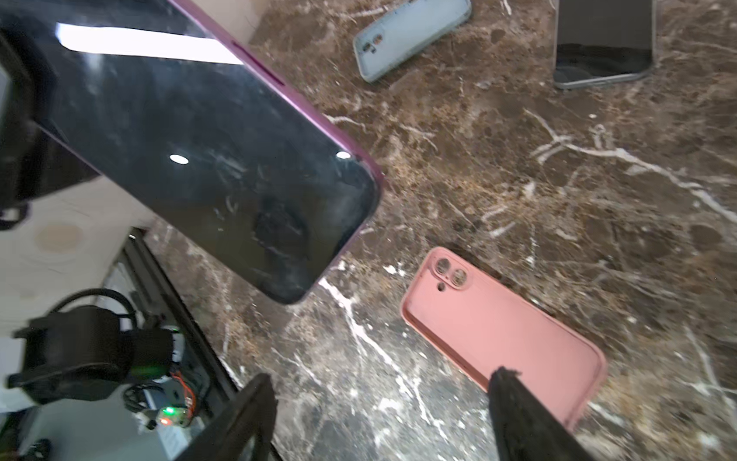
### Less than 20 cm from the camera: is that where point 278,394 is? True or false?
False

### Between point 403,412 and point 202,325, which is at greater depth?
That would be point 202,325.

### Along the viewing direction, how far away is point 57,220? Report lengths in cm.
Depth: 54.3 cm.

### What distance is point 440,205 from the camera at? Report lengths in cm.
Point 440,205 sits about 29.0 cm away.

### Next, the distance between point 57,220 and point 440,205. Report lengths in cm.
That's roughly 66.6 cm.

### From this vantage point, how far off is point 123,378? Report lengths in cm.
The depth is 36.6 cm.

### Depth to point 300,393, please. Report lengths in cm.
Roughly 32.5 cm.

